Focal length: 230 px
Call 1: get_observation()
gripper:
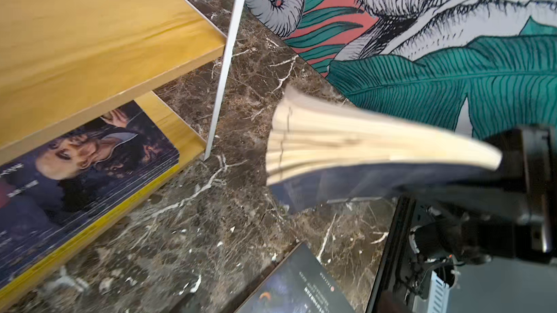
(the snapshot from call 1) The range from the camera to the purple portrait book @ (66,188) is 23.5 cm.
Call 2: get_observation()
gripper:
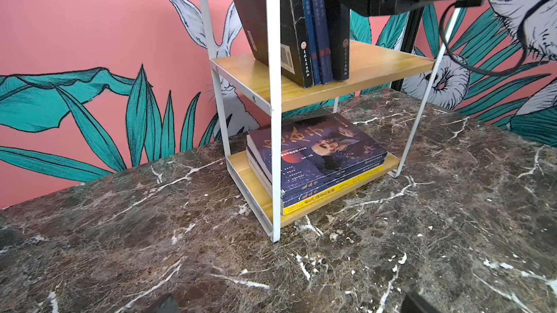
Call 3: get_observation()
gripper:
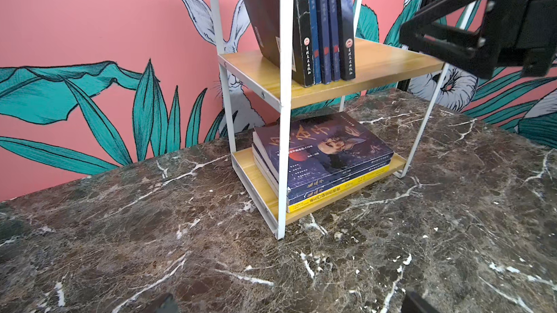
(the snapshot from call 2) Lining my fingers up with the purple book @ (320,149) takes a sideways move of 6.3 cm to the right.
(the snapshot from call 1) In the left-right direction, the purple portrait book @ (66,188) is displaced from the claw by 22.4 cm to the left.
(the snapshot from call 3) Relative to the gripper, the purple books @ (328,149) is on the right.
